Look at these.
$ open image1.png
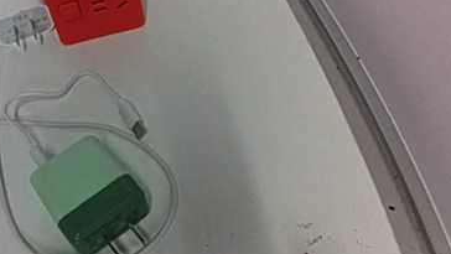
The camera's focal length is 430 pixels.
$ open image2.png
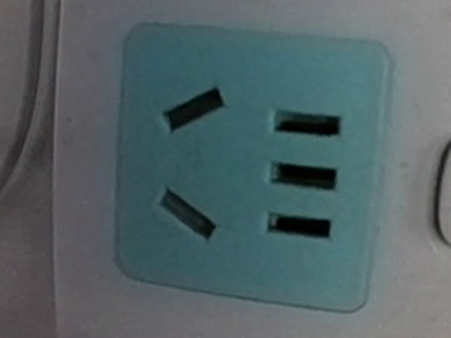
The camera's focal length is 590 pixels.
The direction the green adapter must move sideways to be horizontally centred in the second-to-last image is right.
